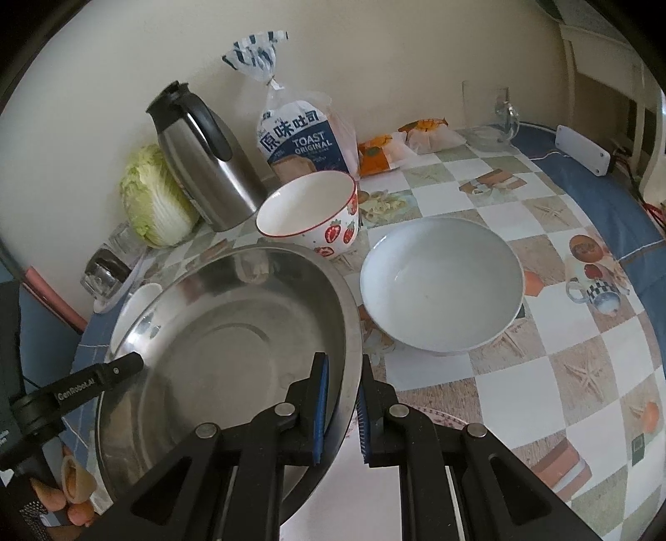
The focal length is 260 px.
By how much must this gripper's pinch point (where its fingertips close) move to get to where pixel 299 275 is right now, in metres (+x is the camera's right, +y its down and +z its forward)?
(-0.028, -0.049, 0.050)

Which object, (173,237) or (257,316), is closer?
(257,316)

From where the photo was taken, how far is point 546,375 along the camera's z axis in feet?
0.453

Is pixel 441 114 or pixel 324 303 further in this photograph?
pixel 441 114

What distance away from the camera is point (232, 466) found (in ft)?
0.210

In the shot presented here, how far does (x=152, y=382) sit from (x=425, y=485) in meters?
0.239

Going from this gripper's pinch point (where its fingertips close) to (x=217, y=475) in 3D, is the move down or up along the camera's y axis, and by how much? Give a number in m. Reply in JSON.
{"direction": "down", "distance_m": 0.017}

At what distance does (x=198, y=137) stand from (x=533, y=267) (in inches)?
18.35

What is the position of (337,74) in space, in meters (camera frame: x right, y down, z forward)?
(0.000, -0.394, 0.333)

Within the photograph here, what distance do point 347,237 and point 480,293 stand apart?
5.62 inches

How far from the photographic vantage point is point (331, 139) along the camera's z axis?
0.989ft

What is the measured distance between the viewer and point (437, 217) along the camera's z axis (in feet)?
0.620

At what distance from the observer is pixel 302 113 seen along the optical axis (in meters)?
0.277

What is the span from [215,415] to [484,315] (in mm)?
206

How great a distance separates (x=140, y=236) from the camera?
388 mm

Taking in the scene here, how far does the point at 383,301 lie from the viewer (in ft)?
0.602

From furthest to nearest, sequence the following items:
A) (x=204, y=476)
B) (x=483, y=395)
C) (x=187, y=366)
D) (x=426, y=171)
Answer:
1. (x=426, y=171)
2. (x=187, y=366)
3. (x=483, y=395)
4. (x=204, y=476)

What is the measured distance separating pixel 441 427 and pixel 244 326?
0.163 meters

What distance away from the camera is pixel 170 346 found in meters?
0.201

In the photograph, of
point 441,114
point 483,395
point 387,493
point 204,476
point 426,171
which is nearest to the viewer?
point 204,476

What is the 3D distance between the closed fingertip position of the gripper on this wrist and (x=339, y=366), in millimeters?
6

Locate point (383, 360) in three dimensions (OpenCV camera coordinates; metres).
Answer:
(0.037, 0.053, 0.196)

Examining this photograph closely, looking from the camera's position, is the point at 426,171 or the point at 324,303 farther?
the point at 426,171

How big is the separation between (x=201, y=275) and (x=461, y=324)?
22.9 centimetres

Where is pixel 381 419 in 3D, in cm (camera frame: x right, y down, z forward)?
(1.4, 4.1, 7.5)

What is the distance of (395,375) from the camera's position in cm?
18.5

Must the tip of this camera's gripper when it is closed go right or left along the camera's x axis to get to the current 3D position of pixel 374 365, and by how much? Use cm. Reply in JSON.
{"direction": "right", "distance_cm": 2.9}
